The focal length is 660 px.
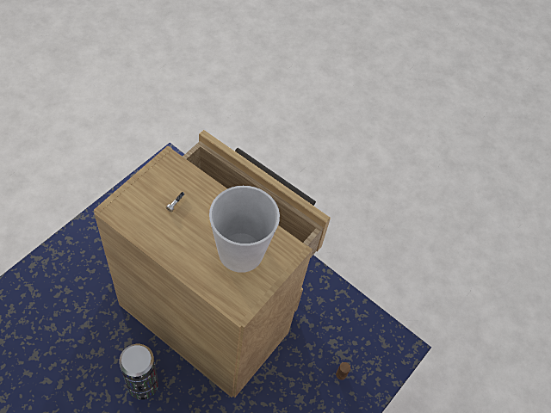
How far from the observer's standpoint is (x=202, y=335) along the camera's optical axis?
0.995 meters

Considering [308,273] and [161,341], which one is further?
[308,273]

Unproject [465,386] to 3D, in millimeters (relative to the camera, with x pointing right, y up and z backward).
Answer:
(575, -546, -1989)

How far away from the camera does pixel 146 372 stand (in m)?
1.016

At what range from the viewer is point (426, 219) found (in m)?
2.298

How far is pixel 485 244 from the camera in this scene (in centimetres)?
226.5

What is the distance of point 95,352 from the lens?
1.157m

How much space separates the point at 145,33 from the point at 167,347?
5.874 ft

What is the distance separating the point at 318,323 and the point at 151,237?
0.432 m

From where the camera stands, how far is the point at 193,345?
106.8cm

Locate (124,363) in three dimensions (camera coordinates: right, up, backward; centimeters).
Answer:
(-23.4, -24.3, -101.6)

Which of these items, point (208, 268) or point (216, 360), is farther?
point (216, 360)

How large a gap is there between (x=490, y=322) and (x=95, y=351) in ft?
4.564

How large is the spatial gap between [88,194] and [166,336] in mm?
1204

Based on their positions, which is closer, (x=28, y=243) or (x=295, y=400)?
(x=295, y=400)

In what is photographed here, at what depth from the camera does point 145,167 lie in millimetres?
985

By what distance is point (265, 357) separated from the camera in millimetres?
1156
